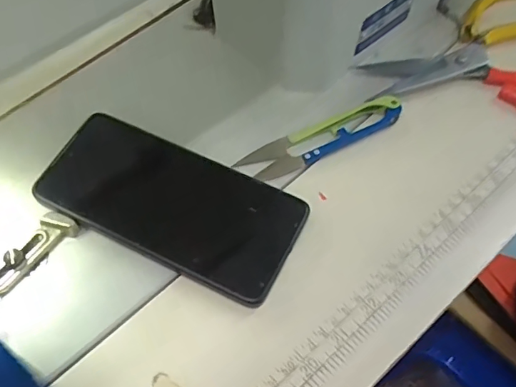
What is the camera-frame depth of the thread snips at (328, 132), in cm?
33.0
